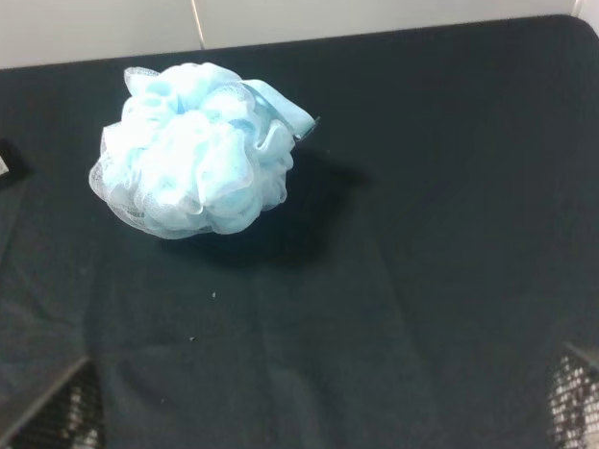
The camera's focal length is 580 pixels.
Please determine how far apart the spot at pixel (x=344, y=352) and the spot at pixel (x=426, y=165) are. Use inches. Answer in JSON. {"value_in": 7.7}
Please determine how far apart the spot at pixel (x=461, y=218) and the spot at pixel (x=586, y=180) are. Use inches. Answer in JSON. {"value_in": 4.5}
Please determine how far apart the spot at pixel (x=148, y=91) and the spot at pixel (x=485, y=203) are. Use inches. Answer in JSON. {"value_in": 11.0}
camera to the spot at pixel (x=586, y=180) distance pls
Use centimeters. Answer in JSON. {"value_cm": 49.3}
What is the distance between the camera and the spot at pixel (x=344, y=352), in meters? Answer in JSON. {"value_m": 0.404}
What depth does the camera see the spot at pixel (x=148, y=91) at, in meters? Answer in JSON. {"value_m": 0.424}
